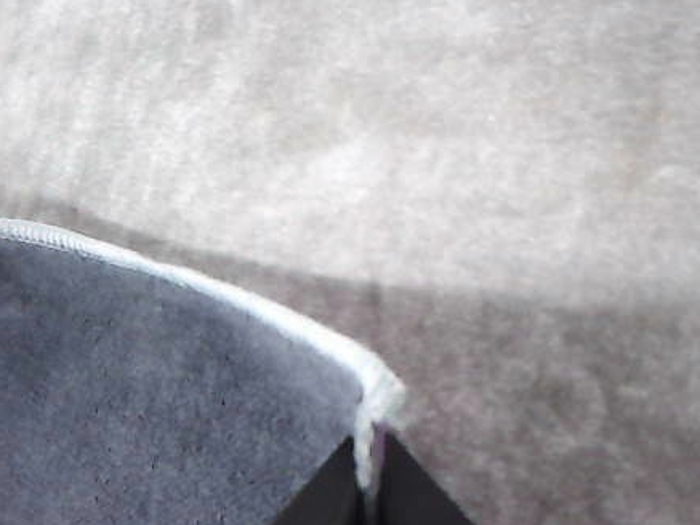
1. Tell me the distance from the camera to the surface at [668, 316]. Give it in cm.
around 11.4 cm
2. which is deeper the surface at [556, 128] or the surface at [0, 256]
the surface at [0, 256]
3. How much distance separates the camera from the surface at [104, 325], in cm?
around 20.9 cm
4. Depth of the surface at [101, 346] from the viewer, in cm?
around 20.8 cm
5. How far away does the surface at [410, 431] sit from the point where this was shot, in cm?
around 13.8 cm
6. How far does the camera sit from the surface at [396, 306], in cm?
around 14.9 cm
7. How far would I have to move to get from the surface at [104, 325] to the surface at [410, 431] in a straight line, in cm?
around 10.9 cm
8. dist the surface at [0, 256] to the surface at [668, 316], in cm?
around 19.9 cm
